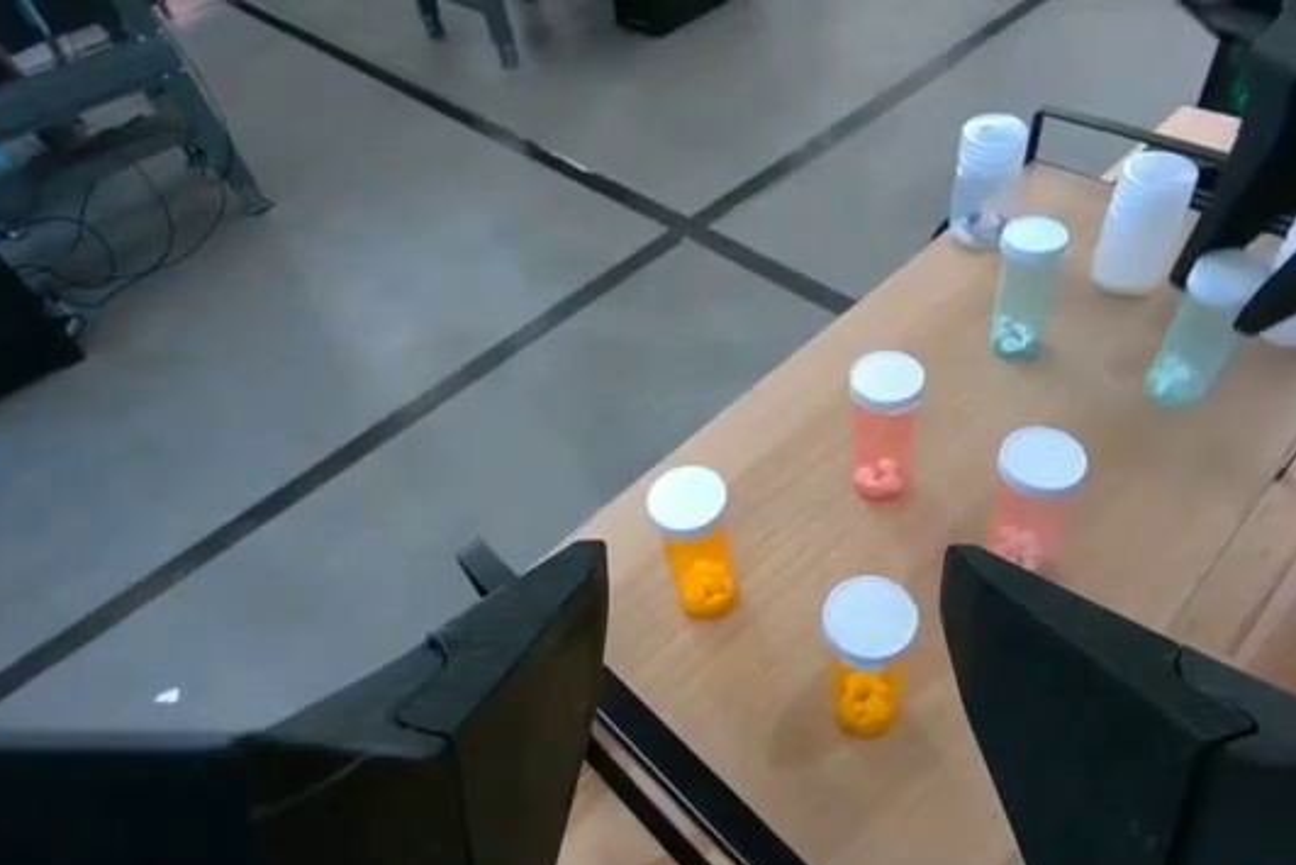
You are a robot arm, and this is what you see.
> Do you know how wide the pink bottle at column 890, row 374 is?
2.4 centimeters
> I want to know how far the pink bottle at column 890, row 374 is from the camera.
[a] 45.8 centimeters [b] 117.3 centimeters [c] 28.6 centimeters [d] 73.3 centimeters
c
